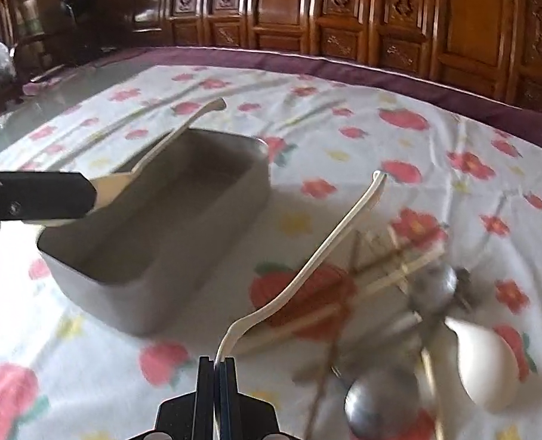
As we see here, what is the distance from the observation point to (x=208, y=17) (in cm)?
140.3

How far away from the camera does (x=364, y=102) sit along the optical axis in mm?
572

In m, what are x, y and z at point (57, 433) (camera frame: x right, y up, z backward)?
(-0.136, -0.135, -0.178)

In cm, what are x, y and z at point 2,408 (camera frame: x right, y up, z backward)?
(-19.1, -13.0, -18.5)

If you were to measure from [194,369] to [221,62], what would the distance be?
3.802 feet

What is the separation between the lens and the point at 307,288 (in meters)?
0.275

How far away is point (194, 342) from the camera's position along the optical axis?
238mm

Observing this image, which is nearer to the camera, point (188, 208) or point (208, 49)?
point (188, 208)

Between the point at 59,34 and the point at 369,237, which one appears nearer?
the point at 369,237

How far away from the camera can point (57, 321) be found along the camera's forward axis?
0.817ft

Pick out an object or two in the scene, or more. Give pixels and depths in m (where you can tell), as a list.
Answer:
- tray (158, 258)
- cream plastic fork (313, 258)
- white soup spoon (485, 360): 0.199 m

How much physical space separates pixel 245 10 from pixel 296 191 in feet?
4.109

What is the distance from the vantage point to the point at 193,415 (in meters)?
0.083

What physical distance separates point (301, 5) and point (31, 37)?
1.238 m

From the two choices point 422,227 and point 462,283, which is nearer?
point 462,283

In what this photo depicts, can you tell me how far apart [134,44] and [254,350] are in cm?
186.2

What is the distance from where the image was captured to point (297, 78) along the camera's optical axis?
0.665 m

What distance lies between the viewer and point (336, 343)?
9.36 inches
